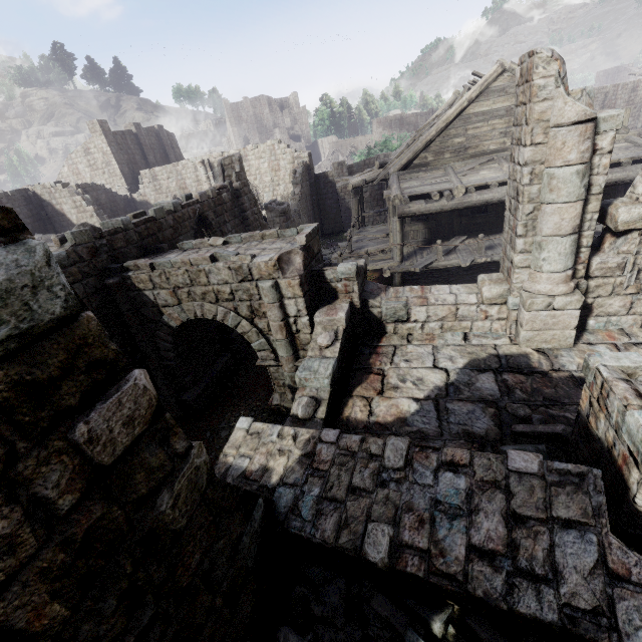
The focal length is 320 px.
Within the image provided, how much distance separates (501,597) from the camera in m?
2.66

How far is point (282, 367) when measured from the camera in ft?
27.9

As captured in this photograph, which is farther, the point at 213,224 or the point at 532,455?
the point at 213,224

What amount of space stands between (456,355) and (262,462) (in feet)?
16.2

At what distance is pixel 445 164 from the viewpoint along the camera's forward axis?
13.6m

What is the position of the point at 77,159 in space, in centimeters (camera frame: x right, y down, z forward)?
(-2520, -1668, 3325)

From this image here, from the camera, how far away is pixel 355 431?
19.6 ft

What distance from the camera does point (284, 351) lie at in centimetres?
814

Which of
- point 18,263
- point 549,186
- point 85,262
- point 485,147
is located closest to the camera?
point 18,263

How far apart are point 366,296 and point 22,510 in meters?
7.53

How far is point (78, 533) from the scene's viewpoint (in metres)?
1.83

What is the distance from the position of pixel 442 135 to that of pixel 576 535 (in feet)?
47.0

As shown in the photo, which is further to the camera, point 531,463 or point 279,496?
point 279,496

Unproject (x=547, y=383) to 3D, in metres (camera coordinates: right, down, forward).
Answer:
(4.31, 1.20, 6.12)

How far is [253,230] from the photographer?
17.0 m

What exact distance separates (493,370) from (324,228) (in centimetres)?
2811

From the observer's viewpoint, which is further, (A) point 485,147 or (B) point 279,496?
(A) point 485,147

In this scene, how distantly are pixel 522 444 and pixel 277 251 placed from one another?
6.01 meters

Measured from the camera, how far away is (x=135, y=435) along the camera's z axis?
84.8 inches

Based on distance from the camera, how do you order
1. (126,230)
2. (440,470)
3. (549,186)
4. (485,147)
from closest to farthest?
1. (440,470)
2. (549,186)
3. (126,230)
4. (485,147)

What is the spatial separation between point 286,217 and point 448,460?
20523mm

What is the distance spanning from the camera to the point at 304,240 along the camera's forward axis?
761 centimetres

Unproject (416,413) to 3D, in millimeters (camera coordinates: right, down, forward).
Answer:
(1812, 1755, 6070)
